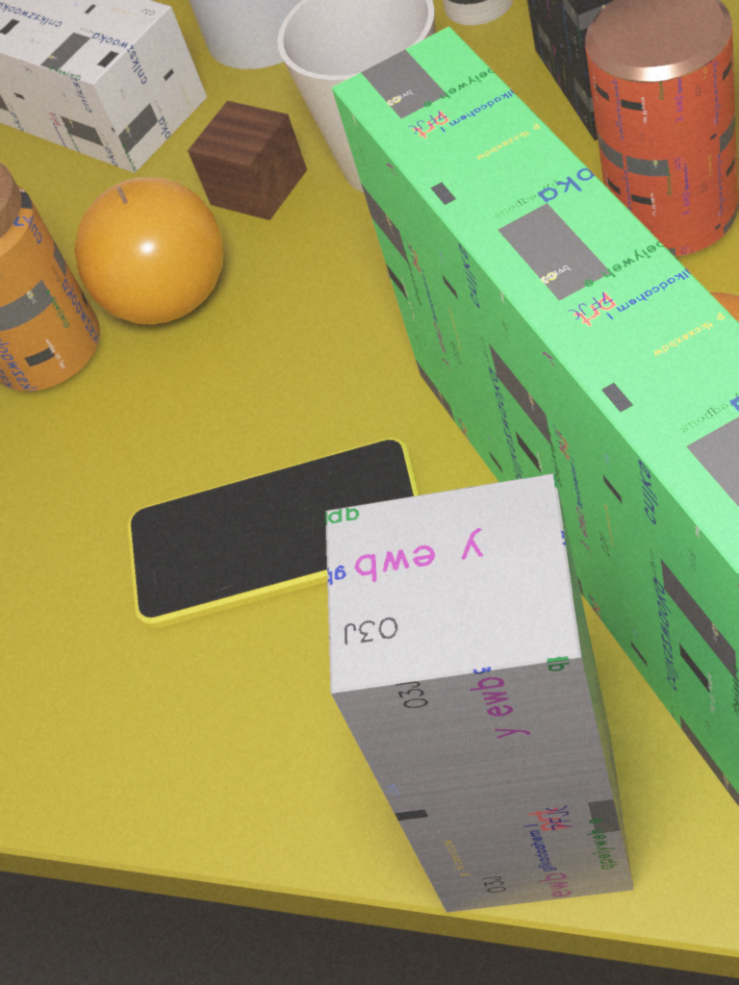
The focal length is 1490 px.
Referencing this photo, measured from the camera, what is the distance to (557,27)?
799 mm

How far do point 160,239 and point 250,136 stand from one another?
0.332ft

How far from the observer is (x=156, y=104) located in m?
0.882

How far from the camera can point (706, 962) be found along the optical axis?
0.570 meters

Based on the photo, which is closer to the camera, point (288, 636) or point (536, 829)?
point (536, 829)

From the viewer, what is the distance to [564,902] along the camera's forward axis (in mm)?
581

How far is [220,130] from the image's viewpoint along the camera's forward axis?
32.63 inches

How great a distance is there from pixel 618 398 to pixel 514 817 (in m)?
0.150

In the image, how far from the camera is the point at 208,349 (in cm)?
79.3

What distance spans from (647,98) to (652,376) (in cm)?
23.8

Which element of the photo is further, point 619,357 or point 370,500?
point 370,500

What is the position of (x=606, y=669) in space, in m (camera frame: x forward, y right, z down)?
(0.634, 0.101, 0.075)

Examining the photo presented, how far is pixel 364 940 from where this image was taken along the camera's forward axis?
124.5 centimetres

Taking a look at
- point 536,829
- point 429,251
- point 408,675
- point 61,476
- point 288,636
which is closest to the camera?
point 408,675

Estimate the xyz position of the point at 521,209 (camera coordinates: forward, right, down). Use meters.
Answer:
(0.538, 0.055, -0.102)

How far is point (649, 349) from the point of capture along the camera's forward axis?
1.602ft

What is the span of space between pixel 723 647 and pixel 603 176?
32.9cm
